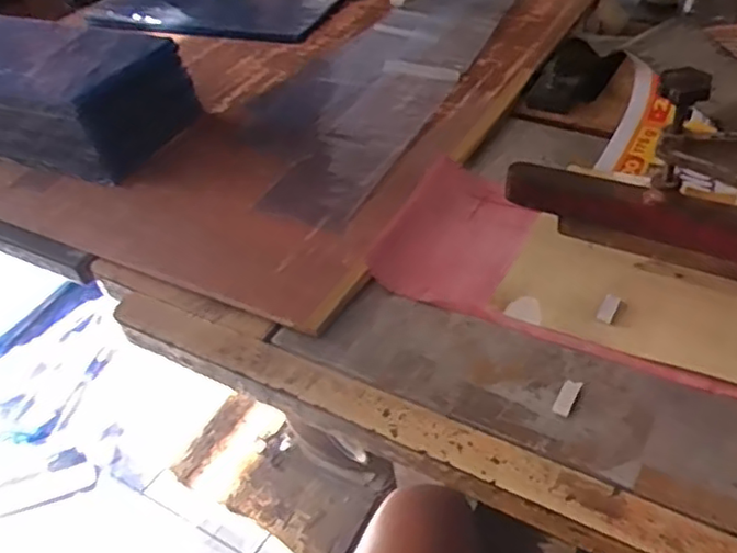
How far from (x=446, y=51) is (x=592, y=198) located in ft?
1.557

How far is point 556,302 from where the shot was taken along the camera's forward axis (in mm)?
579

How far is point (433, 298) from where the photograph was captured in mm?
608

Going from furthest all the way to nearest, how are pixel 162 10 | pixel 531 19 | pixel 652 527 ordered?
pixel 162 10, pixel 531 19, pixel 652 527

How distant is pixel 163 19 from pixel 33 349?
1092 millimetres

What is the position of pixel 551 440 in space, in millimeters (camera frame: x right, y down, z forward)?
(131, 117, 491)

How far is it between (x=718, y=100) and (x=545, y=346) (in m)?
0.234

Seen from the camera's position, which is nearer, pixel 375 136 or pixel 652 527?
pixel 652 527

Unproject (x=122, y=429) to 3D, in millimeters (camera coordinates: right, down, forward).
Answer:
(-566, 356, 1709)

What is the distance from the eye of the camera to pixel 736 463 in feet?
1.500

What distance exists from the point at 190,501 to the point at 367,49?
1.055 metres

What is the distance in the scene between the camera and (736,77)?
540 millimetres

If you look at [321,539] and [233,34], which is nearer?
[233,34]

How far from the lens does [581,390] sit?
51.4 centimetres

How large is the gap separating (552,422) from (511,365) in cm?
6.2

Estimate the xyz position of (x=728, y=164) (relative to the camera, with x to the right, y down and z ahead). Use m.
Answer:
(0.252, -0.078, 0.466)

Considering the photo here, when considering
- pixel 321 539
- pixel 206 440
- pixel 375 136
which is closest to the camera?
pixel 375 136

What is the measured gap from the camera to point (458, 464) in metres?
0.493

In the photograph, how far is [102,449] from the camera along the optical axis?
1712mm

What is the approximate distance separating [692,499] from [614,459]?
5.5 centimetres

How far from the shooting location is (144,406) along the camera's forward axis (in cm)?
174.0

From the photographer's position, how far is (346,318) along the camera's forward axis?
60.1cm

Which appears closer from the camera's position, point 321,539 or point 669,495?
point 669,495
